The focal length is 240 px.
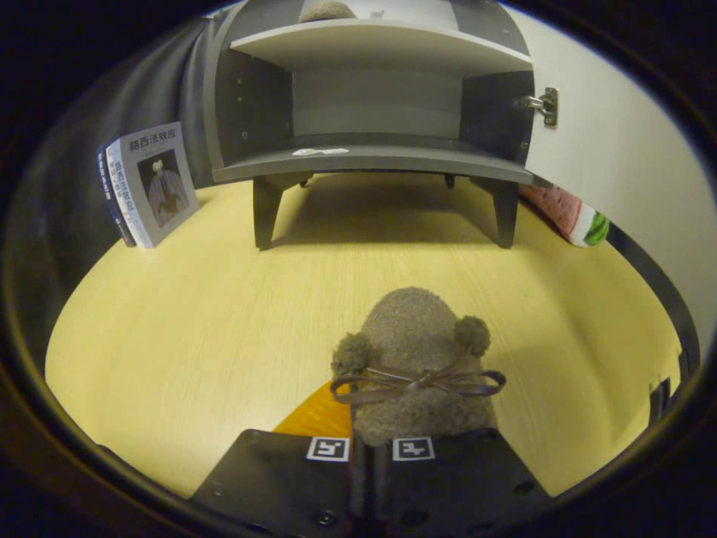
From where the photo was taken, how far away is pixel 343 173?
0.546 meters

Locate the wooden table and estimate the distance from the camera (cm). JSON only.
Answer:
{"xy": [188, 329], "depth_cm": 20.2}

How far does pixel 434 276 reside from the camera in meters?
0.255

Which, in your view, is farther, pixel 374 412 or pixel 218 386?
pixel 218 386

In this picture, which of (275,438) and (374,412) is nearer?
(275,438)

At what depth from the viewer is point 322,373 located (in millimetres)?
171

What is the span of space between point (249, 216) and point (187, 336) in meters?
0.269

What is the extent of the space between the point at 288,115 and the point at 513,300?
50.2cm

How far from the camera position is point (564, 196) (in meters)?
0.294

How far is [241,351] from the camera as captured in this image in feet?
0.608

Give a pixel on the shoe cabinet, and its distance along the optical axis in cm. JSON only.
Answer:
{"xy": [375, 157], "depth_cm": 20.6}

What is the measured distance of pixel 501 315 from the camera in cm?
20.6

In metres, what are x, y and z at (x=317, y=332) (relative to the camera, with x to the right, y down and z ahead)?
(-0.036, 0.063, 0.203)

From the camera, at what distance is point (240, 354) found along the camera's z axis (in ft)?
0.601

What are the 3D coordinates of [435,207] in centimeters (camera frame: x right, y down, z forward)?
(13.0, -12.2, 39.1)

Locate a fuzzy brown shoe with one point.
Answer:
[412, 350]

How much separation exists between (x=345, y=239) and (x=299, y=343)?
170 mm

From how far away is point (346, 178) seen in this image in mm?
519

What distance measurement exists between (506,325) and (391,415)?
0.562 ft

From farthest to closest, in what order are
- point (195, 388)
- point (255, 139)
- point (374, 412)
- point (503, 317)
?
point (255, 139), point (503, 317), point (195, 388), point (374, 412)

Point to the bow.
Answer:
[418,382]
